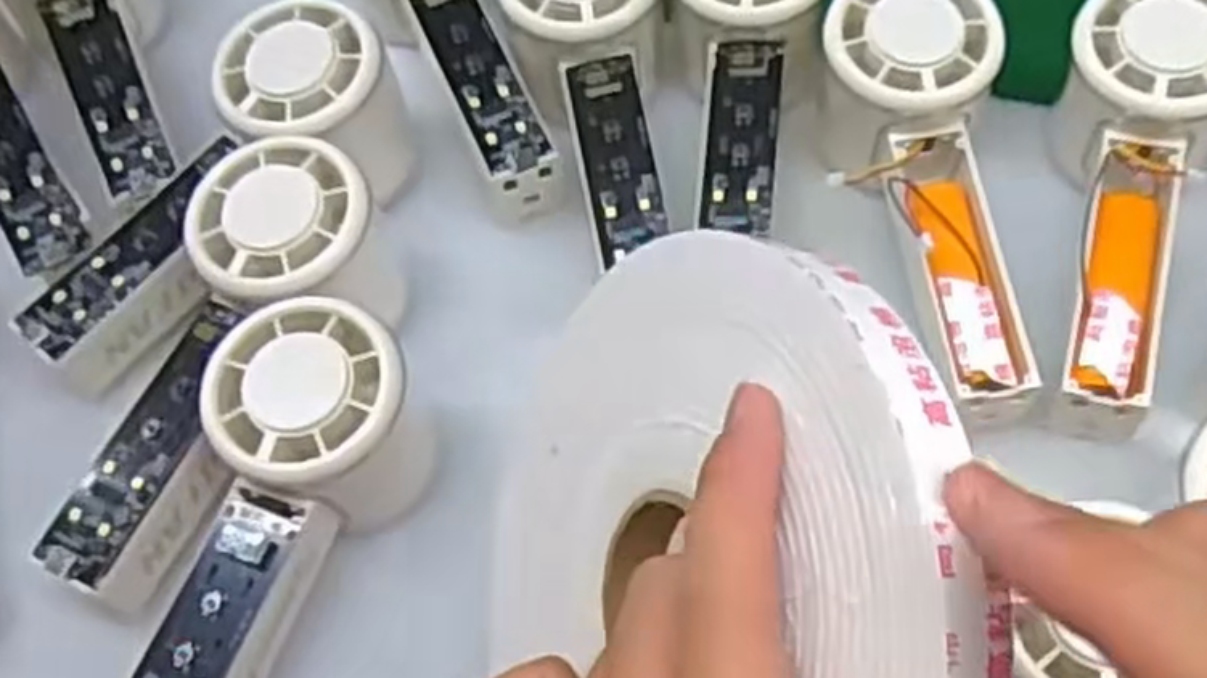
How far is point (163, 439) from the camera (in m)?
0.357
